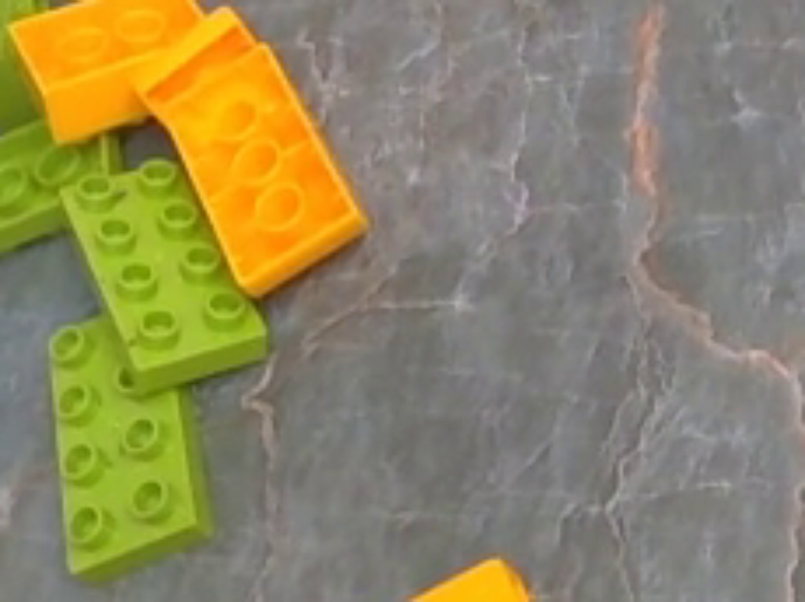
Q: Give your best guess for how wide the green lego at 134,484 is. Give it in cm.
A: 3 centimetres
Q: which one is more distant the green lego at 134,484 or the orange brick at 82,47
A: The orange brick
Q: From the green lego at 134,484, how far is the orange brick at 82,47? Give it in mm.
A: 121 millimetres
